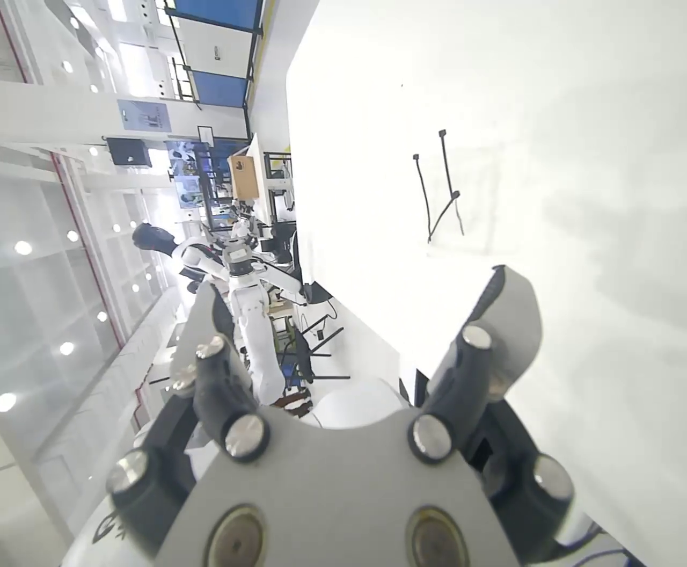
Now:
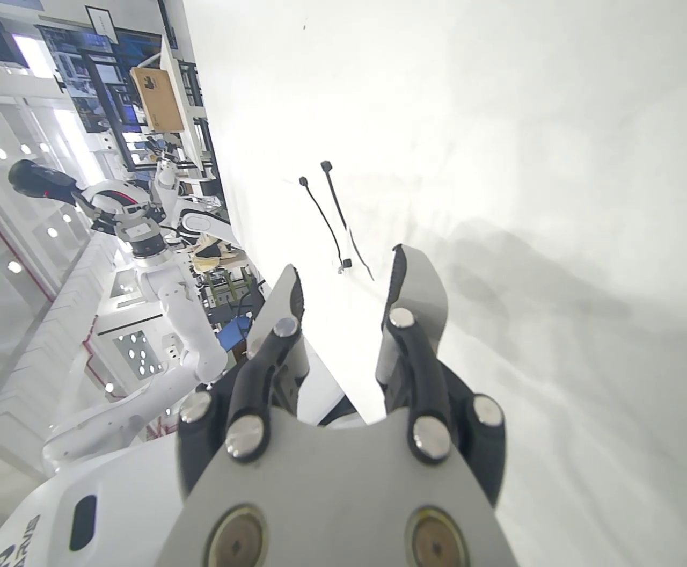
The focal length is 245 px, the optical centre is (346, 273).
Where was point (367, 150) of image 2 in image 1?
[457, 139]
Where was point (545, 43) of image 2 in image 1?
[580, 40]
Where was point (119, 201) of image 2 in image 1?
[204, 251]
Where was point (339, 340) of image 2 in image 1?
[422, 316]
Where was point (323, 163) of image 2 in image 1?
[440, 131]
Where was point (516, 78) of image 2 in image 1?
[567, 60]
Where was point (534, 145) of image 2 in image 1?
[586, 88]
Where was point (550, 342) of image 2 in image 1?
[628, 207]
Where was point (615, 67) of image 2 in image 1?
[621, 38]
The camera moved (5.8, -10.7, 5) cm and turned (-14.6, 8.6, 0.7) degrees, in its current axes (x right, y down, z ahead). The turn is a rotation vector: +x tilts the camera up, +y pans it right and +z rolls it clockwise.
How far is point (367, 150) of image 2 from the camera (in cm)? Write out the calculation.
Match in image 1: (457, 139)
Lens distortion: small
With the camera's turn undone = (457, 139) rotated by (14.6, -8.6, -0.7) degrees = (430, 53)
Parallax in y = 53 - 150 = -97 px
Pixels from centre = 53 - 273 = -220 px
Depth = (focal length × move down - pixels from centre × move ahead) / parallax = (245 × (-10.7) - (-220) × 5) / (-97) = (-2621.5 - (-1100)) / (-97) = -1521.5 / (-97) = 15.7 cm
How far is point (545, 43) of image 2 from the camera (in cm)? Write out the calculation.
Match in image 1: (580, 40)
Lens distortion: small
With the camera's turn undone = (580, 40) rotated by (14.6, -8.6, -0.7) degrees = (575, -70)
Parallax in y = -70 - 43 = -113 px
Pixels from centre = -70 - 273 = -343 px
Depth = (focal length × move down - pixels from centre × move ahead) / parallax = (245 × (-10.7) - (-343) × 5) / (-113) = (-2621.5 - (-1715)) / (-113) = -906.5 / (-113) = 8.0 cm
